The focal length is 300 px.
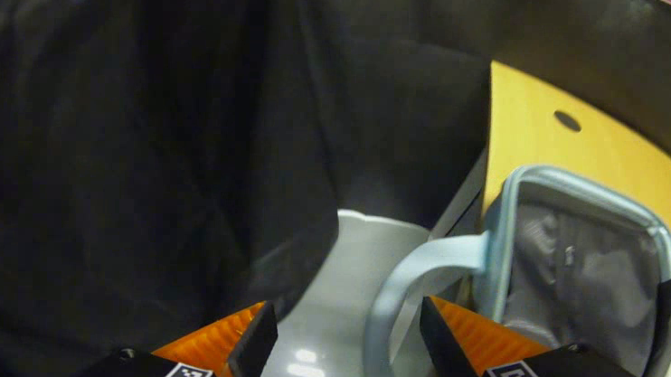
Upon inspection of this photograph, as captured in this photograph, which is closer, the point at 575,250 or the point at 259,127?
the point at 575,250

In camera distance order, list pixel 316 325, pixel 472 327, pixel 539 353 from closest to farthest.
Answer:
pixel 539 353, pixel 472 327, pixel 316 325

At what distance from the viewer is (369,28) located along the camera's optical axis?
0.458m

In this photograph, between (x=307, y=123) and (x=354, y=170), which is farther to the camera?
(x=354, y=170)

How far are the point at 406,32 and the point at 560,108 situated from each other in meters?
0.318

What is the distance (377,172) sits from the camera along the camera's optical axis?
780 millimetres

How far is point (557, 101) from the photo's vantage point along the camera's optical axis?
1.256ft

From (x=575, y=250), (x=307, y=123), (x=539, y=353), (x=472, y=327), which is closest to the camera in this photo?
(x=539, y=353)

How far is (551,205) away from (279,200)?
550 mm

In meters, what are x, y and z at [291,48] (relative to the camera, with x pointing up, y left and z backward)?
(0.284, 0.082, -0.459)

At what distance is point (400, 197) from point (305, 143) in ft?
1.205

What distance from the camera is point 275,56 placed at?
43.9 centimetres

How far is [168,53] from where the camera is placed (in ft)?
0.830

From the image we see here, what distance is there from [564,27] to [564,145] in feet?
0.822

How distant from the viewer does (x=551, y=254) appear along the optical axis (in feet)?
0.574

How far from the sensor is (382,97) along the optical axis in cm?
58.1

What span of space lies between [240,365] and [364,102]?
0.602 m

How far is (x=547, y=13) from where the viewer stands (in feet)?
0.972

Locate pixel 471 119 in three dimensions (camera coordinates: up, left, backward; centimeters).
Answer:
(16.4, -28.5, -54.5)

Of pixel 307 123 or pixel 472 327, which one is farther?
pixel 307 123

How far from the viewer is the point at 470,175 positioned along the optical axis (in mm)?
657

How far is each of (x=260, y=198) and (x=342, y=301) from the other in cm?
48.3

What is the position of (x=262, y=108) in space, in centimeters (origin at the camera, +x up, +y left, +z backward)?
(16.0, 13.1, -48.5)
